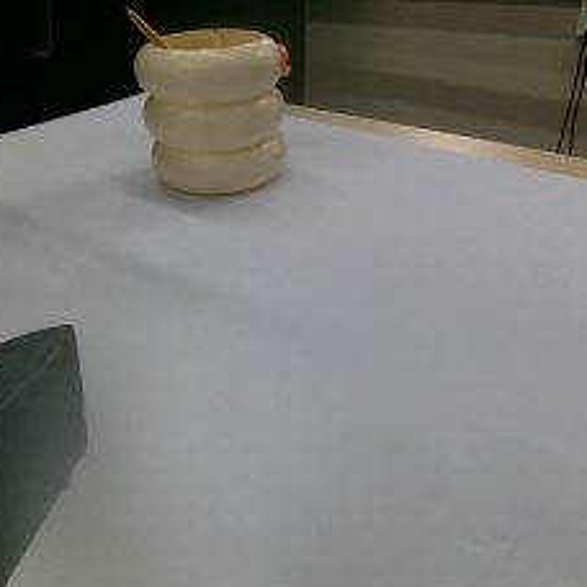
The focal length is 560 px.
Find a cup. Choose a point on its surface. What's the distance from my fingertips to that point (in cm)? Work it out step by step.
Where the fingertips would meet: at (344, 340), depth ~ 11.2 cm
Cup: at (207, 78), depth ~ 35.4 cm
Ahead = object depth - fingertip depth = 35.4 - 11.2 = 24.2 cm
Right of the fingertips ~ -6.8 cm
Down from the fingertips ~ -15.2 cm
Total distance = sqrt(ahead**2 + right**2 + down**2) = sqrt(24.2**2 + (-6.8)**2 + (-15.2)**2) = 29.4 cm
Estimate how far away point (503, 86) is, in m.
1.415
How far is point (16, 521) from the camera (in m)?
0.068
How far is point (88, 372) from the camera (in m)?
0.251
